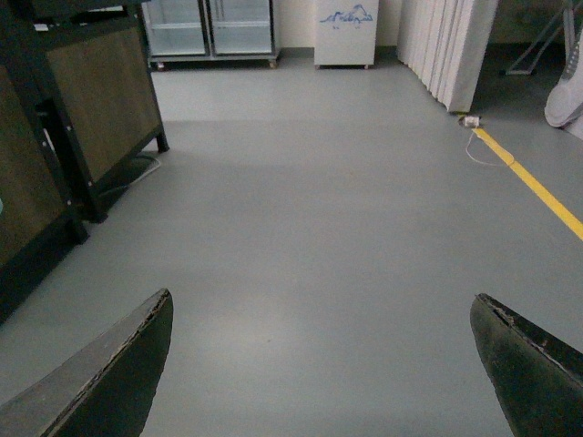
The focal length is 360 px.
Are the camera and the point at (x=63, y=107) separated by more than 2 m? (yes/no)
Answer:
No
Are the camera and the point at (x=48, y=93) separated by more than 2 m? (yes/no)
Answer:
No
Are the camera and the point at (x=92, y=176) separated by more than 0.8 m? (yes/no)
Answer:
Yes
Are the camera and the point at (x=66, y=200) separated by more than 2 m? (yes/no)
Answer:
No
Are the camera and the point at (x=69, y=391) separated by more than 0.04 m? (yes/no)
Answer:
Yes
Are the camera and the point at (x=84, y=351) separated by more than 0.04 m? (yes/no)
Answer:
Yes
